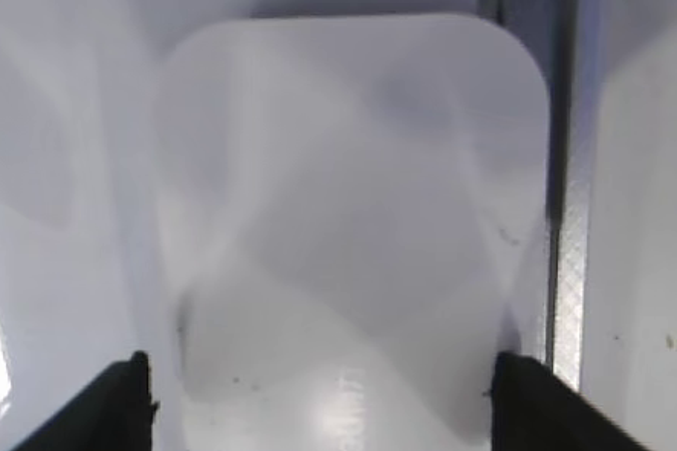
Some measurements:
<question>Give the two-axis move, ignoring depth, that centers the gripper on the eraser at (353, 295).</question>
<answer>right by 0.2 inches, up by 0.6 inches</answer>
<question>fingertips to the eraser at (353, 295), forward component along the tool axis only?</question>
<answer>0.4 inches</answer>
